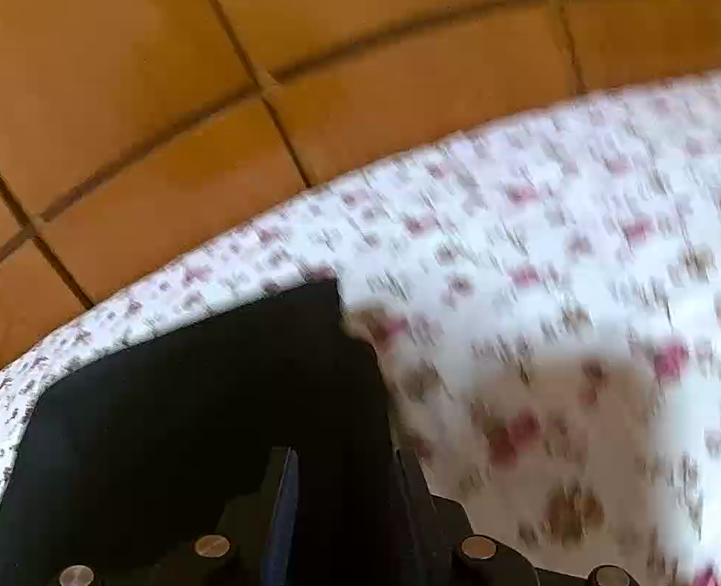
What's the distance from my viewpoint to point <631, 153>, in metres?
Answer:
around 0.338 metres
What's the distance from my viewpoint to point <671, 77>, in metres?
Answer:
around 0.480 metres
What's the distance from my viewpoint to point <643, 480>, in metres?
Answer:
around 0.142 metres
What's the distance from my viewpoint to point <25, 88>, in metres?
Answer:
around 0.398 metres
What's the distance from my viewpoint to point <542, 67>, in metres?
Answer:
around 0.483 metres
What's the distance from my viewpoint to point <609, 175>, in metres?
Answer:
around 0.323 metres
